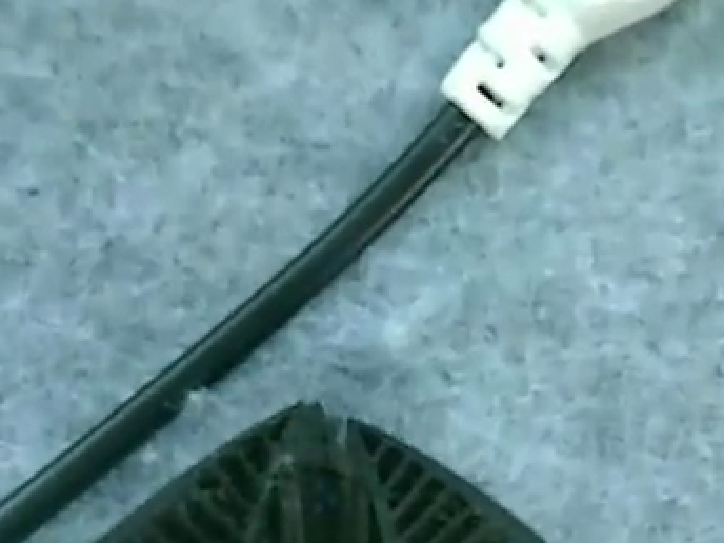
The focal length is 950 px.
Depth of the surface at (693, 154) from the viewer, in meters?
0.129 m.
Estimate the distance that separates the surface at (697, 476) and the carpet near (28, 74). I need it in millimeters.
108 mm.
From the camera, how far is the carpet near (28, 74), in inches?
5.3 in.
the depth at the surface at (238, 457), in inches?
4.4 in.
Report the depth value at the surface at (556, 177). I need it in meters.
0.130 m.
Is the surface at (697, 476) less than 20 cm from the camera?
Yes.
